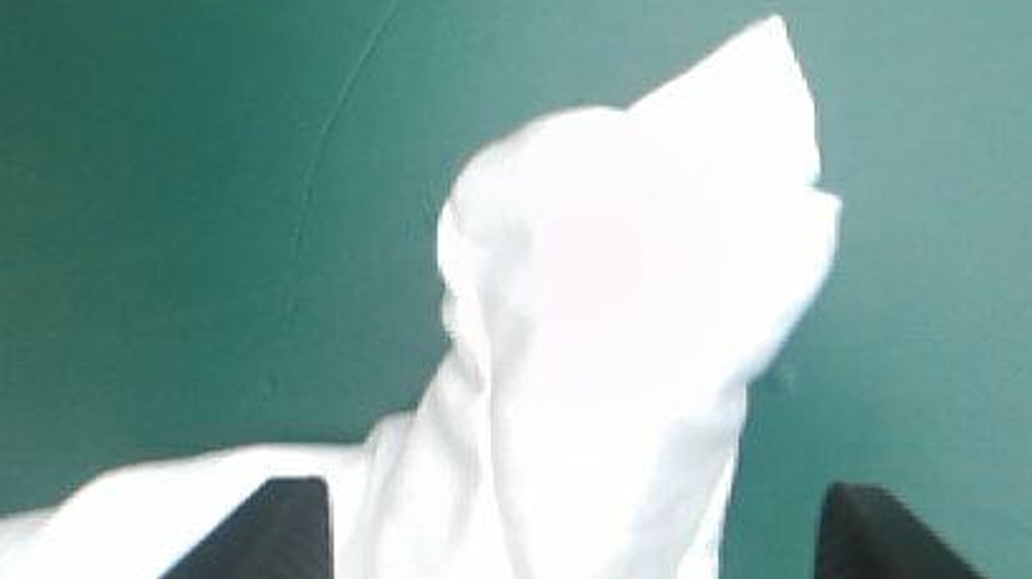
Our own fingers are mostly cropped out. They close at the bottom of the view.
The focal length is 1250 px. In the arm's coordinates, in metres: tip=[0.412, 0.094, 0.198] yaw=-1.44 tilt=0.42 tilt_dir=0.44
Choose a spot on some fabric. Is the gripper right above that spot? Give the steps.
Fabric: pixel (529, 522)
Where the gripper would land: (633, 461)
Offset right in the image ≈ -0.016 m
Offset up in the image ≈ -0.010 m
Image right, in the arm's axes = (cos(yaw), sin(yaw)) = (cos(-1.44), sin(-1.44)) = (0.130, -0.991)
Image up, in the arm's axes = (-sin(yaw), cos(yaw)) = (0.991, 0.130)
Move = offset right × image right + offset up × image up = -0.016 × (0.130, -0.991) + (-0.010) × (0.991, 0.130) = (-0.012, 0.015) m
Target = tip + move = (0.412, 0.094) + (-0.012, 0.015) = (0.400, 0.109) m
Distance to move = √((-0.012)² + 0.015²) = 0.019 m
Lined up (within 0.02 m)? 0.019 < 0.02, so yes
